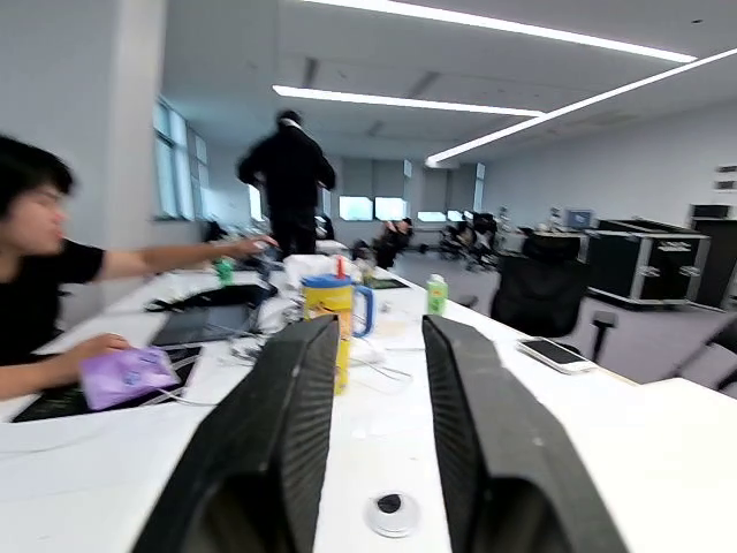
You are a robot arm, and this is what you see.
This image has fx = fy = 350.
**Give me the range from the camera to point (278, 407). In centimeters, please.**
6.1 centimeters

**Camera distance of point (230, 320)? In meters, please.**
1.014 meters

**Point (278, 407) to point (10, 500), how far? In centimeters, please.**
53.7 centimeters

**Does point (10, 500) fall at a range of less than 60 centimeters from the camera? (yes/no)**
Yes

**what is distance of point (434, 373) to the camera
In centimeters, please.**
8.3 centimeters

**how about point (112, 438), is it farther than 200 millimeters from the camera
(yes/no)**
Yes

